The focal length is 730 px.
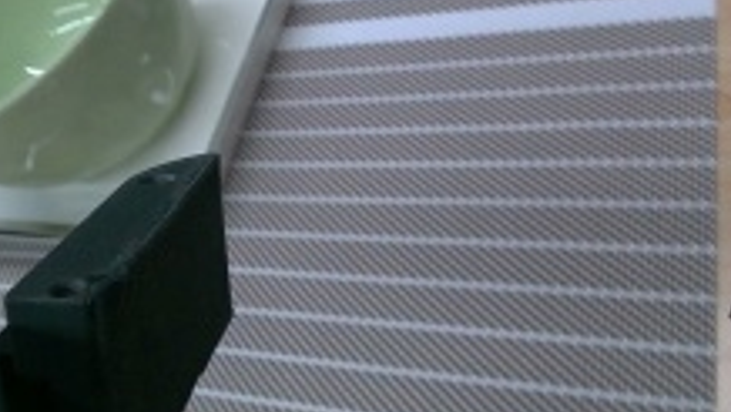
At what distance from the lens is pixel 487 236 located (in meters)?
0.207

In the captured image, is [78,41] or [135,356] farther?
[78,41]

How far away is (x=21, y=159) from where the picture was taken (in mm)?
237

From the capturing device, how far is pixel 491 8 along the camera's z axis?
0.245 meters

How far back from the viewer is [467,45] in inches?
9.53

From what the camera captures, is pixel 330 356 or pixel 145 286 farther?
pixel 330 356

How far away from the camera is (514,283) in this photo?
19.7 centimetres

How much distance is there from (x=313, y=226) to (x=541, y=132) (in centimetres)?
7.7

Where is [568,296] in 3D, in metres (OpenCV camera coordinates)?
(0.053, 0.024, 0.189)

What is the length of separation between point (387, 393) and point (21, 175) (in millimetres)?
141

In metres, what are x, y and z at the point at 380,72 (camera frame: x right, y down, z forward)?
(0.006, -0.047, 0.253)

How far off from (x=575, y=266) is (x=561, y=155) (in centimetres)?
3.5

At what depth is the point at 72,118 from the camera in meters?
0.231

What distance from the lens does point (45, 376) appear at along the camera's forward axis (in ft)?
0.233

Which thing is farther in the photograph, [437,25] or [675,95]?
[437,25]

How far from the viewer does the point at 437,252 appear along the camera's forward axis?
211 mm

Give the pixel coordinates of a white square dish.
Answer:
[219, 18]

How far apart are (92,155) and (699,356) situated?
0.196 metres
